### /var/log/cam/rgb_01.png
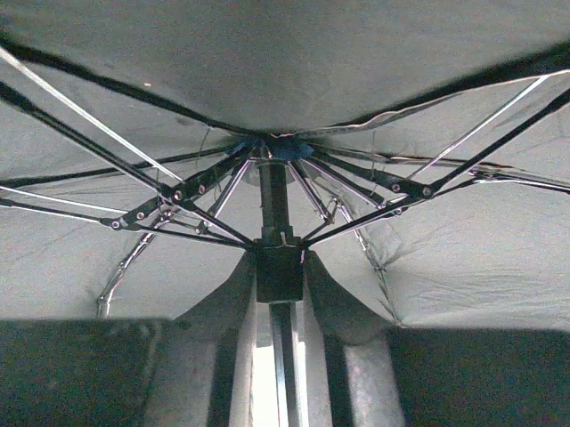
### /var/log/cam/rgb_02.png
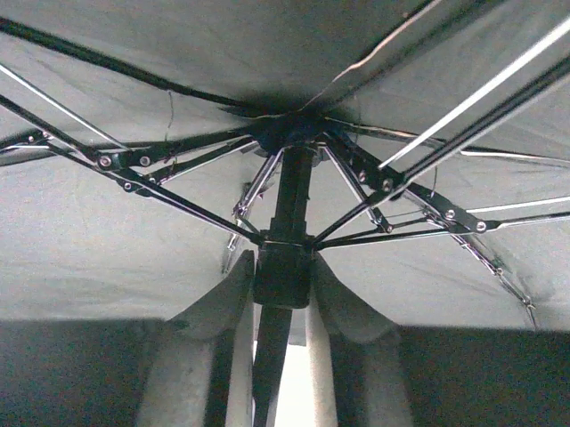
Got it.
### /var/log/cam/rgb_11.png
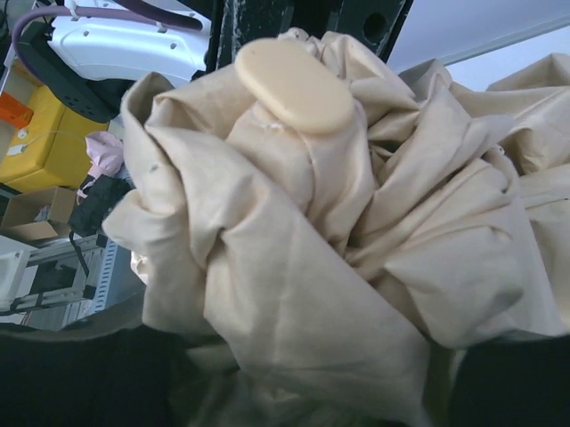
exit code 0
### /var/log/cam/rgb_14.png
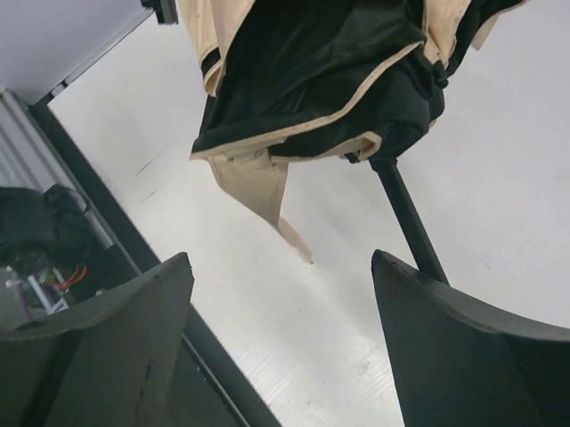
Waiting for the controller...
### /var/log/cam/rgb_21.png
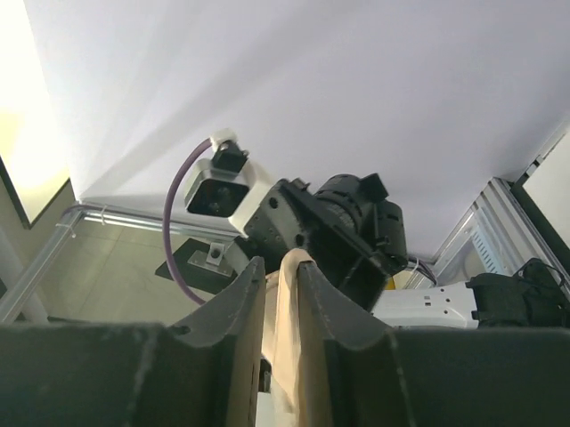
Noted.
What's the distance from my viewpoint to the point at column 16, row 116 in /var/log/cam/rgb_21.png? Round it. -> 211 centimetres.
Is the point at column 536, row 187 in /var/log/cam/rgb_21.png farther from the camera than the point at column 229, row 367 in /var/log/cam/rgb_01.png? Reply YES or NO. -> YES.
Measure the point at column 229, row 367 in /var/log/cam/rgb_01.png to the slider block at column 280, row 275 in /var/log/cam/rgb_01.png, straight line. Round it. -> 7 centimetres.
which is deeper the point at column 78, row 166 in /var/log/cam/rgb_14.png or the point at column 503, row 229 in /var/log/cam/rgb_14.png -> The point at column 78, row 166 in /var/log/cam/rgb_14.png.
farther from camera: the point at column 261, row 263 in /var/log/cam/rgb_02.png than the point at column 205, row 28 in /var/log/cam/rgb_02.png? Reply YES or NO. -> NO.
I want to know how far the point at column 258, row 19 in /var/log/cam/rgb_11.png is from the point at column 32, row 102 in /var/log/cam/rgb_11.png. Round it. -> 296 centimetres.
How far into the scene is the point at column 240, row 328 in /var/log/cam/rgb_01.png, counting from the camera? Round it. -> 7 centimetres.
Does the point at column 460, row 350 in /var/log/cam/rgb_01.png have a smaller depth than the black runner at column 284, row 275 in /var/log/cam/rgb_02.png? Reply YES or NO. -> YES.
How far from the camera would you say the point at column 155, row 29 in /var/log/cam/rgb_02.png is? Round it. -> 16 centimetres.
